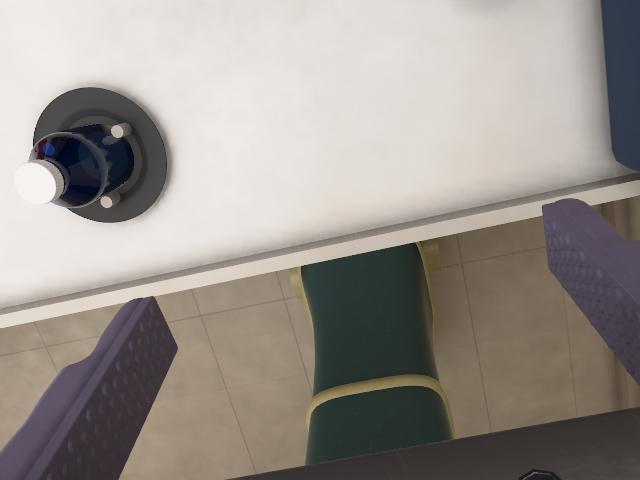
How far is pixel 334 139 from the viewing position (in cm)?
68.6

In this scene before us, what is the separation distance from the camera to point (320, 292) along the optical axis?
135.8cm

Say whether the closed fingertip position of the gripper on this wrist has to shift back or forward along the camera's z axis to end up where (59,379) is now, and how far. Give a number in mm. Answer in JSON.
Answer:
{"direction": "back", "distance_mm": 27}

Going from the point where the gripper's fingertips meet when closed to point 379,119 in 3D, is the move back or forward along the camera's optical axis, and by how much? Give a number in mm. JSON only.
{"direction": "forward", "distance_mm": 522}

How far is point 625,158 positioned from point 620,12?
161mm

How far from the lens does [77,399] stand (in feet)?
0.381

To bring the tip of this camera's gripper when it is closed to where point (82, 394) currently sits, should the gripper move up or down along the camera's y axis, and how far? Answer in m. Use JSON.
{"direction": "down", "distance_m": 0.022}

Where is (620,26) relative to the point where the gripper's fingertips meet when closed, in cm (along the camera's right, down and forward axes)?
(31.2, -23.9, 41.1)

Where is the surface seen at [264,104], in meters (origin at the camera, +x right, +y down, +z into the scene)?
(-0.071, -0.173, 0.677)

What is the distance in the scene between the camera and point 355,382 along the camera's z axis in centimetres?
104.0

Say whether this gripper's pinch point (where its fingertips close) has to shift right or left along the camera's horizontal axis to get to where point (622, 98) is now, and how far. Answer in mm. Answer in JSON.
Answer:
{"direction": "right", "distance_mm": 331}

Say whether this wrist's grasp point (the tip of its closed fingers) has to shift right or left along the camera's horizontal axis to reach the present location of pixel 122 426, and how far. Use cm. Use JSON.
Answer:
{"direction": "left", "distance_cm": 5.4}

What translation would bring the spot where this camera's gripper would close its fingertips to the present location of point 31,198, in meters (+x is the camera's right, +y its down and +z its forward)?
(-0.314, -0.056, 0.411)

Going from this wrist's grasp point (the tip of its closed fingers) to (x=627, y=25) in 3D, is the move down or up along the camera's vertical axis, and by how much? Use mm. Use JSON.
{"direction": "up", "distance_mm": 234}

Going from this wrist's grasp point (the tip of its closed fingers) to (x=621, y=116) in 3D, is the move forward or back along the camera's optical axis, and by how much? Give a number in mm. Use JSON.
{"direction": "forward", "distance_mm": 452}

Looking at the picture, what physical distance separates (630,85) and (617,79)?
1.17 inches

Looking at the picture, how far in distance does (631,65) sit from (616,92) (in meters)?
0.049

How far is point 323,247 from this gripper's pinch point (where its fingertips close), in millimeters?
552

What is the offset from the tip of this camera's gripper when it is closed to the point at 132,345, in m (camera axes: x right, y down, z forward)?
(-0.056, 0.015, -0.016)

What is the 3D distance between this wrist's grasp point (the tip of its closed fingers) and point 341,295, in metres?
1.180
